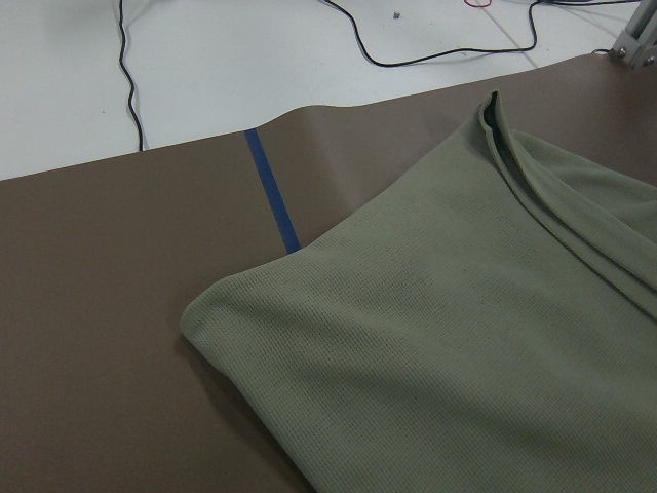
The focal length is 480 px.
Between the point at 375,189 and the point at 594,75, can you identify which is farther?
the point at 594,75

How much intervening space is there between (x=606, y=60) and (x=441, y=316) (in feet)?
1.118

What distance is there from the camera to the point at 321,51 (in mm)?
629

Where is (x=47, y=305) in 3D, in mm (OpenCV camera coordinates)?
(-180, 36, 306)

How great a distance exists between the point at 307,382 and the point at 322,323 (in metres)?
0.039

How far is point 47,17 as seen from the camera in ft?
2.097

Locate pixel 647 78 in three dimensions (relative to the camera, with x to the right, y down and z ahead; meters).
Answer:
(0.304, -0.163, 0.453)

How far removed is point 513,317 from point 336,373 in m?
0.122

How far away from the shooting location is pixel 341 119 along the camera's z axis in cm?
40.6

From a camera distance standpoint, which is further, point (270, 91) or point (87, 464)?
point (270, 91)

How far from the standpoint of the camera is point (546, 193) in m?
0.372

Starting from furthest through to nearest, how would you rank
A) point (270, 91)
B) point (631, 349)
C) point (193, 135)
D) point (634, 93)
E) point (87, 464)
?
point (270, 91) > point (193, 135) > point (634, 93) > point (631, 349) > point (87, 464)

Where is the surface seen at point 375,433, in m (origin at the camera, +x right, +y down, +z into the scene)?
(0.026, 0.104, 0.270)

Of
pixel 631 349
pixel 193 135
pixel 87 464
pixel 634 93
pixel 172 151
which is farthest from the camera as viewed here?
pixel 193 135

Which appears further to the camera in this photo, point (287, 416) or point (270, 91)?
point (270, 91)

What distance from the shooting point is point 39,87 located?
0.564 meters

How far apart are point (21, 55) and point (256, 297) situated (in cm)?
51.9

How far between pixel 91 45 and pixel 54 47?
4.5 cm

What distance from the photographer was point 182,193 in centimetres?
35.8

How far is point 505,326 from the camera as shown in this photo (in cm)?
30.9

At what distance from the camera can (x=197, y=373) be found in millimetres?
286

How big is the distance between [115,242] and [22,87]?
366 millimetres

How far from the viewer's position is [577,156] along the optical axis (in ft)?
1.289
